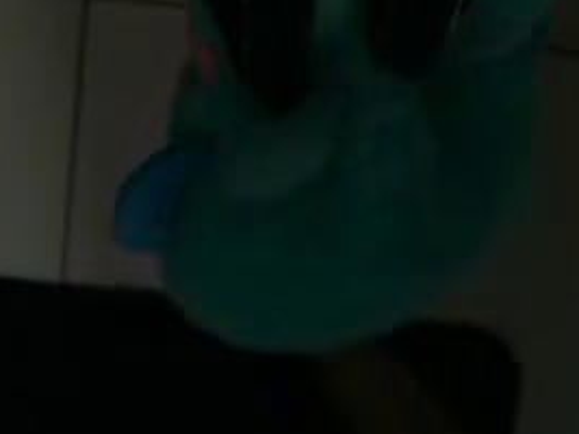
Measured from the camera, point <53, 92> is 65.4 cm away.
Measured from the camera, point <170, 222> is 11.8 cm away.
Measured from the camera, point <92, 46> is 64.7 cm away.
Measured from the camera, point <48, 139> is 66.1 cm away.
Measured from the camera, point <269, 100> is 9.6 cm away.
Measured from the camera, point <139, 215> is 12.1 cm away.
